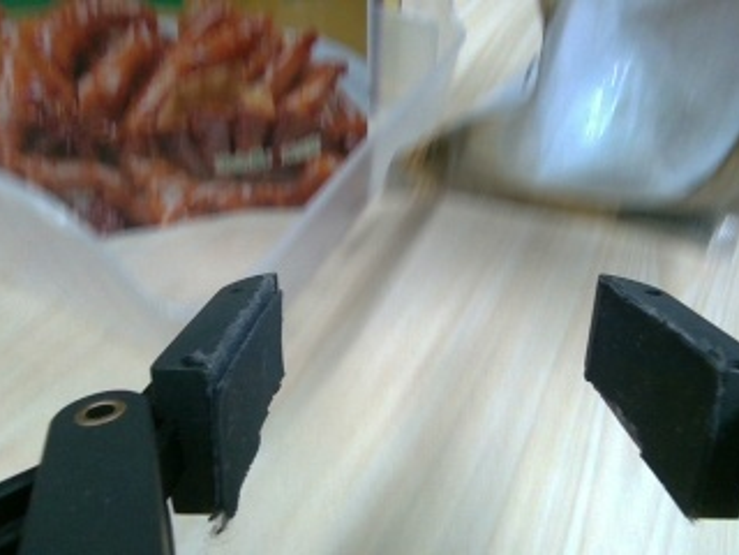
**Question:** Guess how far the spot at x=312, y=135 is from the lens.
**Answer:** ~20.4 centimetres

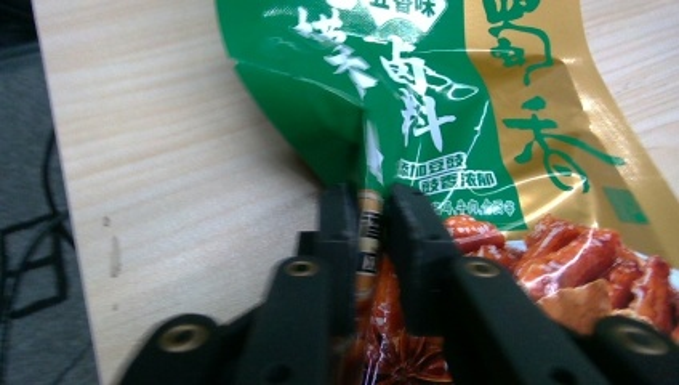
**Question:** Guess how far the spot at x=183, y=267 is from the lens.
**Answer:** ~11.0 centimetres

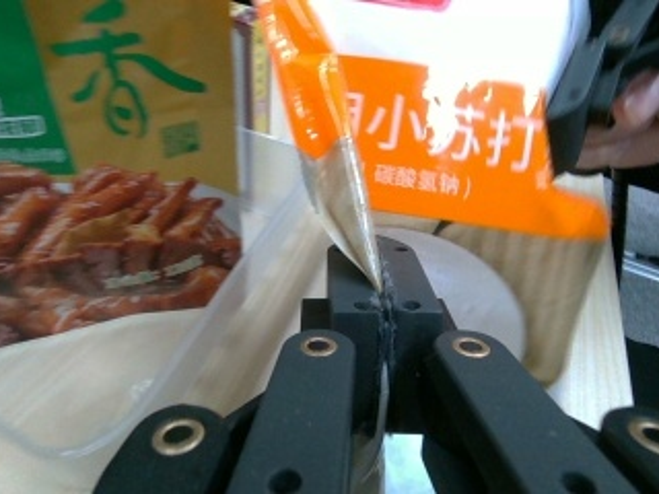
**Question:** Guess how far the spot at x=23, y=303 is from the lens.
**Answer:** ~19.4 centimetres

